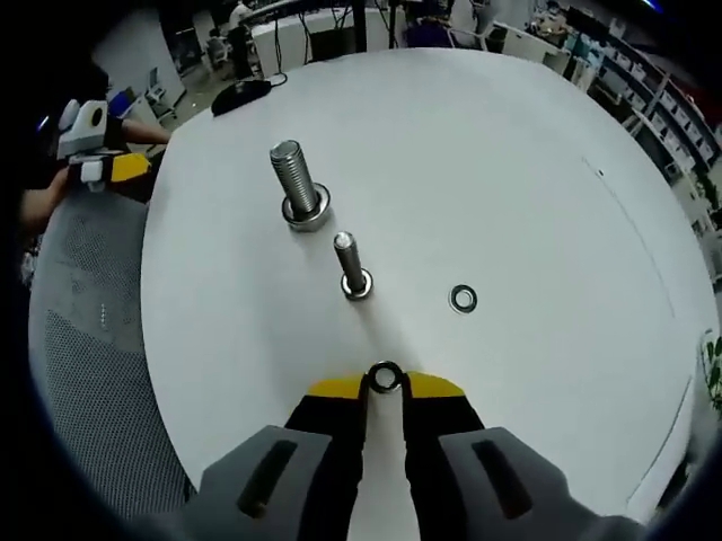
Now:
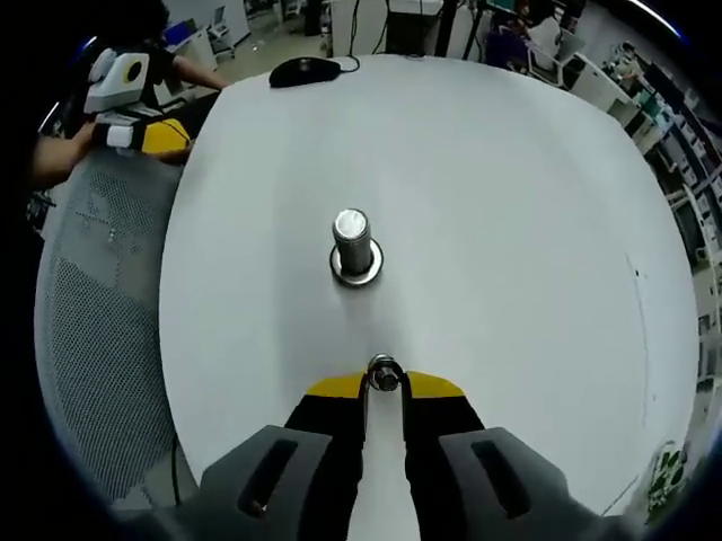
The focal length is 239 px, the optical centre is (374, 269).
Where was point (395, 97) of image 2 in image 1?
[324, 93]
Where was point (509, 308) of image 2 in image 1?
[479, 220]
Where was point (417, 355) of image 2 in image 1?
[397, 284]
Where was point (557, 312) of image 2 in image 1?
[533, 216]
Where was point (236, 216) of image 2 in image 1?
[201, 220]
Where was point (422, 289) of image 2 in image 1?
[383, 222]
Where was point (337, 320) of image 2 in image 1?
[306, 273]
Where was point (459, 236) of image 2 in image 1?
[406, 173]
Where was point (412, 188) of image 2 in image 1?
[352, 150]
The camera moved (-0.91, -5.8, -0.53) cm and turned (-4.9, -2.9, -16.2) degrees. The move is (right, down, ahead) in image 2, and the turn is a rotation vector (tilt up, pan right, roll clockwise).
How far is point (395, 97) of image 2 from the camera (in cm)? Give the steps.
Match in image 1: (324, 93)
Lens distortion: too large to triangulate
Estimated depth ≈ 24.9 cm
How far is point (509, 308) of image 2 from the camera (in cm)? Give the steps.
Match in image 1: (479, 220)
Lens distortion: too large to triangulate
Estimated depth ≈ 16.8 cm
